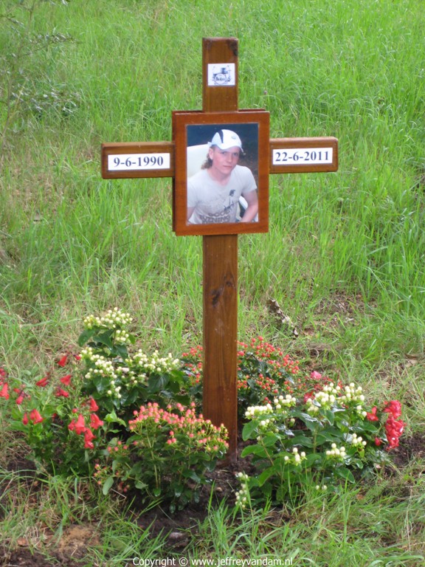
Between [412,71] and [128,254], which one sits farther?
[412,71]

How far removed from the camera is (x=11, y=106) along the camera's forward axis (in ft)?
17.3

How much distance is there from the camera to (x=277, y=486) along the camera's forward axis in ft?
8.94

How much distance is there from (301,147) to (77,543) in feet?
5.31

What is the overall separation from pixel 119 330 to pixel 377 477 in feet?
3.78

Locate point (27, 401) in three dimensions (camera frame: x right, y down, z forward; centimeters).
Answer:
(-72, 46, 289)

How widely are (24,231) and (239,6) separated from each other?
3.76 metres

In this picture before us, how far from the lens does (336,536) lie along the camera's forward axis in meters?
2.52

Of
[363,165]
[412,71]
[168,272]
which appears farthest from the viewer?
[412,71]

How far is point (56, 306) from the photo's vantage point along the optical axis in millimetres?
3873

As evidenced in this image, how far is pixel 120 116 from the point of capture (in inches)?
219

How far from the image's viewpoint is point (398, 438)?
2.92 meters

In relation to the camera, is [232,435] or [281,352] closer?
[232,435]

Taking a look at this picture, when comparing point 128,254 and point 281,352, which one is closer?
point 281,352

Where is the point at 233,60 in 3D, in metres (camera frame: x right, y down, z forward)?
(0.07, -0.79, 2.65)

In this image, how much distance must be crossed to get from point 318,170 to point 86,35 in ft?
15.0

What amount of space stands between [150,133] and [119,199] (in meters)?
0.90

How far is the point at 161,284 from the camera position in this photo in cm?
414

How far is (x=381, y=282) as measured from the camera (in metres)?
4.28

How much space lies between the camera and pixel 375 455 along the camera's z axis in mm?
2902

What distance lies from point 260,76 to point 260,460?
398 cm

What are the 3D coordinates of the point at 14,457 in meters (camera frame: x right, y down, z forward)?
(-0.77, 0.68, 2.91)

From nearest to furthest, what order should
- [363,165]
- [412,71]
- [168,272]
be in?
[168,272] → [363,165] → [412,71]
